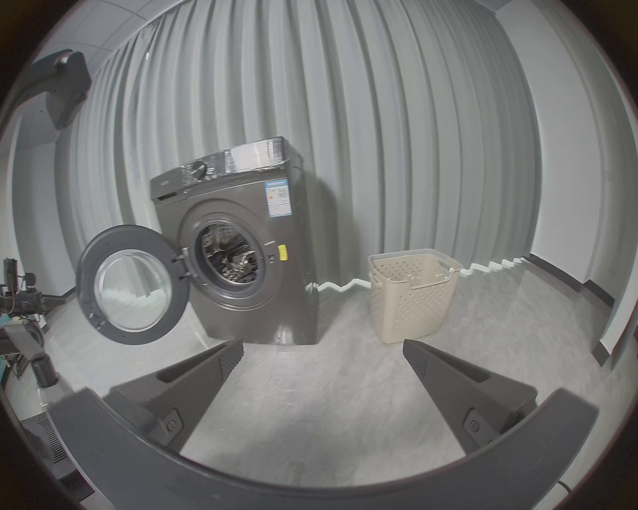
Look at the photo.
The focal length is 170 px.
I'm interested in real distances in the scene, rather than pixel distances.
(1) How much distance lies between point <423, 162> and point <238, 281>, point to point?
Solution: ~123.7 cm
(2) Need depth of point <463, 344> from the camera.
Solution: ~60.4 cm
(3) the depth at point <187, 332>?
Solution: ~85.3 cm
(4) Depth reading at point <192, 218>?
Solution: ~54.8 cm
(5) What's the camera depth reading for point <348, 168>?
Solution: ~95.4 cm
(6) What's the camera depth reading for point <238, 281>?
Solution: ~76.3 cm
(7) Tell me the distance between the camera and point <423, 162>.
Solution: ~88.2 cm
